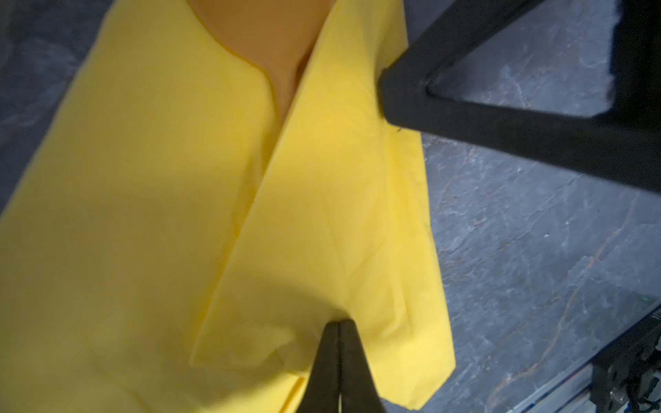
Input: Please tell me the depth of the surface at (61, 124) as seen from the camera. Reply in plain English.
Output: It's about 6.1cm away.
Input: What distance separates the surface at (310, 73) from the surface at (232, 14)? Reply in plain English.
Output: 2.6cm or so.
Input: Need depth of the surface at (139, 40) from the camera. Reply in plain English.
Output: It's about 6.2cm away.
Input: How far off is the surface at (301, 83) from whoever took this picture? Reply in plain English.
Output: Estimated at 7.4cm.
